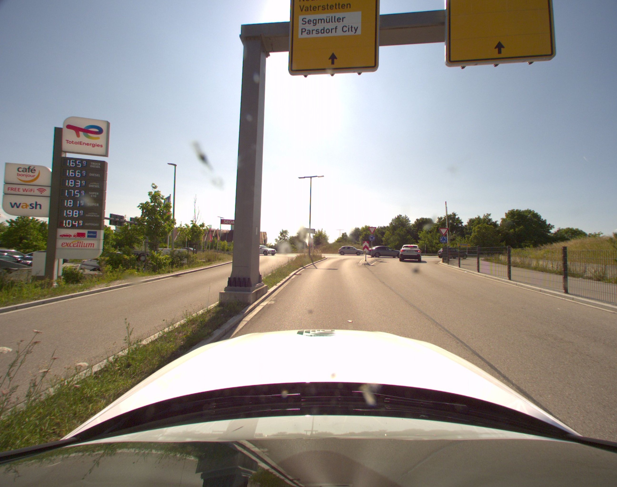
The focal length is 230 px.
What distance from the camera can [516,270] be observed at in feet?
45.6

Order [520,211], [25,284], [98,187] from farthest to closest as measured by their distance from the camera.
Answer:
1. [520,211]
2. [98,187]
3. [25,284]

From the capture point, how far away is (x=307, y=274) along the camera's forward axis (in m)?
11.4

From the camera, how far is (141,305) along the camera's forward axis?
5.54 metres

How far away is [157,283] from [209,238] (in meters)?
62.7

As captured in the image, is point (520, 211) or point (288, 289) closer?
point (288, 289)

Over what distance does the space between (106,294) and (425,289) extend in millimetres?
9683

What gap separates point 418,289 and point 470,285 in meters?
2.28

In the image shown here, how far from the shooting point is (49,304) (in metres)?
5.51

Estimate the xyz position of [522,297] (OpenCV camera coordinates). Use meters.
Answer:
(5.74, 1.51, 6.33)

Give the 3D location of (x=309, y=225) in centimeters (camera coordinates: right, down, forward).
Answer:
(-32, -163, 2247)

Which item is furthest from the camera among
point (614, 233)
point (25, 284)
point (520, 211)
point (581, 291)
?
point (520, 211)

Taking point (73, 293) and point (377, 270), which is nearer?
point (73, 293)

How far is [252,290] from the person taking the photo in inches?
228

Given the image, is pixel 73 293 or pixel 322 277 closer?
pixel 73 293

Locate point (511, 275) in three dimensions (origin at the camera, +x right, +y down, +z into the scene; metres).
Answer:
(9.57, 1.59, 11.10)

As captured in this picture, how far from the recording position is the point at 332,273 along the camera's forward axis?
11.9m

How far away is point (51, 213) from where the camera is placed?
847cm

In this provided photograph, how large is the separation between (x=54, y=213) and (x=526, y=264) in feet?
83.4

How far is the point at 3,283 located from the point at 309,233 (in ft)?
59.8

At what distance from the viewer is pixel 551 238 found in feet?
193

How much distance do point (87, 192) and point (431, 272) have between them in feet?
51.2

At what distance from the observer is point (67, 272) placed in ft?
31.3
